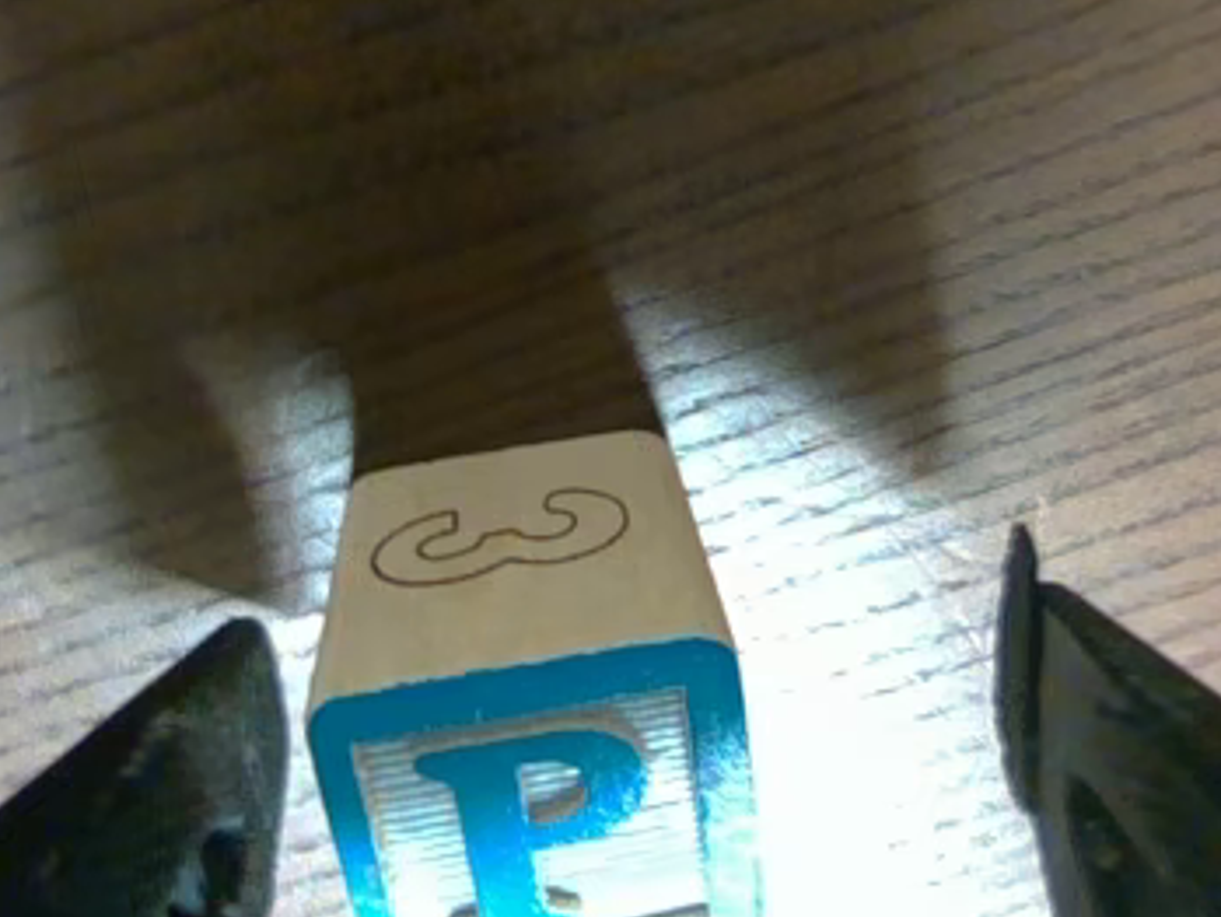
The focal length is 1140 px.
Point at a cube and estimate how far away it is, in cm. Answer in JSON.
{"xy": [530, 740], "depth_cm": 7.6}
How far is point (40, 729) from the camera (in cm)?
10.8
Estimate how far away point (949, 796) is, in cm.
12.4
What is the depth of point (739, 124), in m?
0.10
